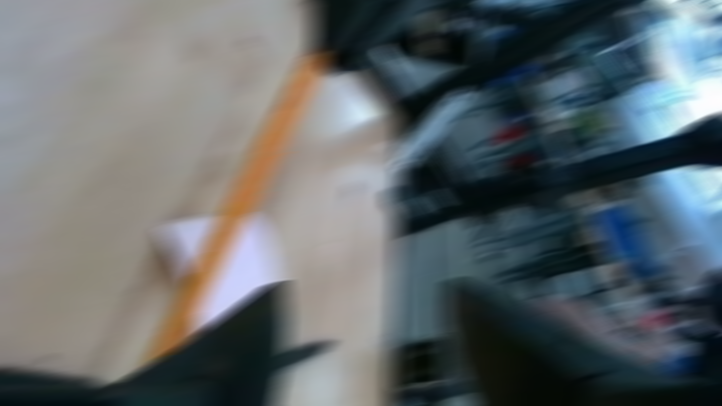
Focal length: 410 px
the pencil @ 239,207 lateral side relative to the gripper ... left
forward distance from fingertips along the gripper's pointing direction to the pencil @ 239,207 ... 3.1cm
